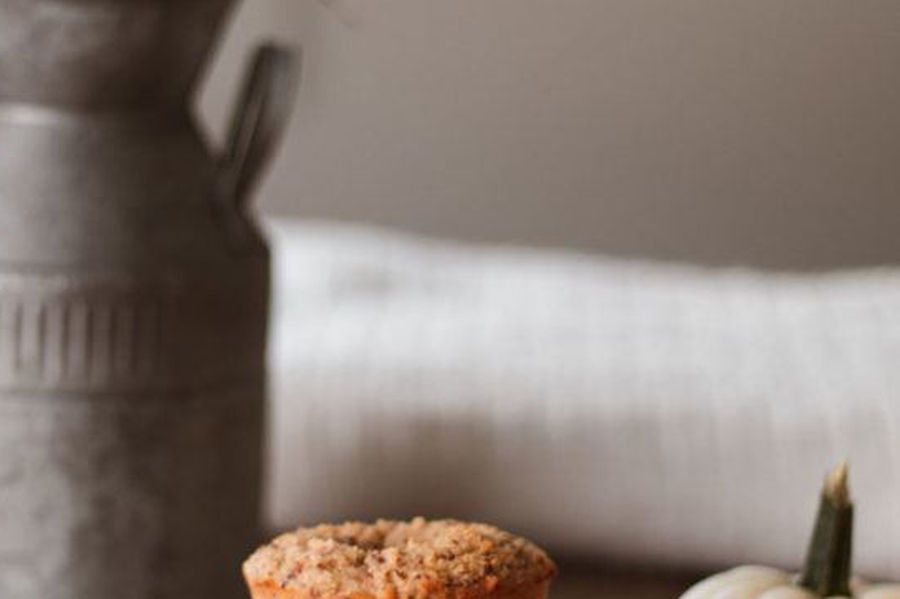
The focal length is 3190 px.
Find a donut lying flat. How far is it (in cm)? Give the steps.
Pixel: (397, 586)
Endpoints: (252, 591), (550, 583)
Apparent size = sqrt((550 - 252)^2 + (591 - 583)^2) = 298 px
True size: about 7.3 cm
Depth = focal length * true size / apparent size = 3190 * 7.3 / 298 = 78.1 cm
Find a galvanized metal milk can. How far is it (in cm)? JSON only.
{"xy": [58, 359], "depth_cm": 96.9}
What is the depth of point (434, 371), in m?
1.156
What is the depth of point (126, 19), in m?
0.961
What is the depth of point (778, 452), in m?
1.105
